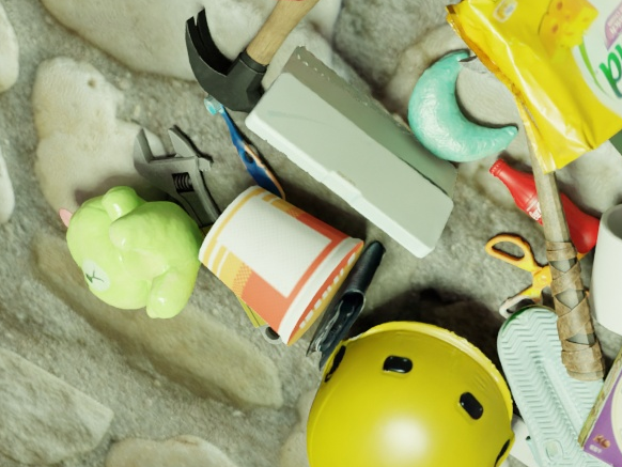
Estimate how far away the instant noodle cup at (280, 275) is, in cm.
97.8
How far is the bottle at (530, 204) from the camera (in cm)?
92.1
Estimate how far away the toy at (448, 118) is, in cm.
91.8
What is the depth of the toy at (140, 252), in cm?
101.8
